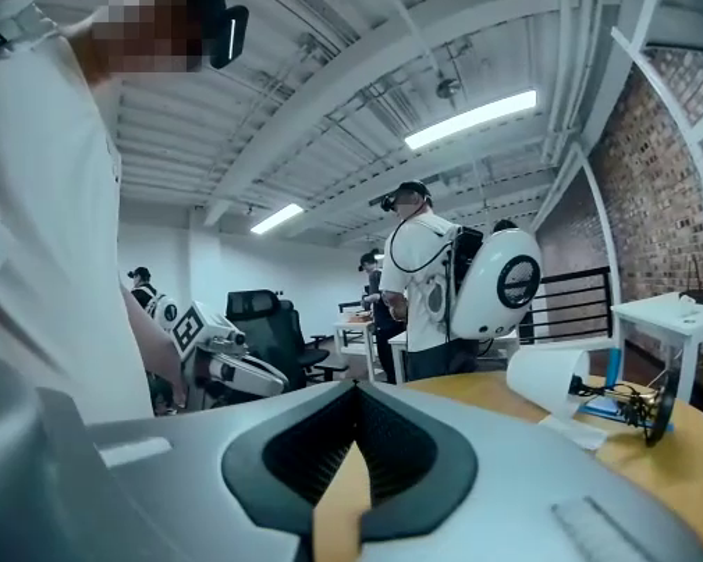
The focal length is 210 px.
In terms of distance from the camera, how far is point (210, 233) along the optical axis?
11.575 ft

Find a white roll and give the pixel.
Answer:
(553, 376)

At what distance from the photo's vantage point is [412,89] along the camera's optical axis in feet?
5.141

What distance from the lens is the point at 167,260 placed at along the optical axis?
119.25 inches

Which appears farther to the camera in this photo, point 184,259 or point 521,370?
point 184,259

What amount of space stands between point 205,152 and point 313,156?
1.333 meters

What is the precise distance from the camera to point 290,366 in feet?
3.841

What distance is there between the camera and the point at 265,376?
22.9 cm

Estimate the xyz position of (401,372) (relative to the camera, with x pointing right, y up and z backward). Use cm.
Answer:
(36.6, -67.4, -144.7)

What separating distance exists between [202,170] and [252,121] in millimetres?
1095

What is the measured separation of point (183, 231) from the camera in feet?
10.706

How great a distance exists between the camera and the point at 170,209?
301.8cm

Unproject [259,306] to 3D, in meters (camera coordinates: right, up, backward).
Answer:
(-0.547, -0.152, -1.194)

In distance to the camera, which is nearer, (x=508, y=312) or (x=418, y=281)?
(x=508, y=312)

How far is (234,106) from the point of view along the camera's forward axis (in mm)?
1461

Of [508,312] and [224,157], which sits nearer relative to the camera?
[508,312]

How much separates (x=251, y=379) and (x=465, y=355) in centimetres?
87.6

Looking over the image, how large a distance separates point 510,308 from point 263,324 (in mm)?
1194
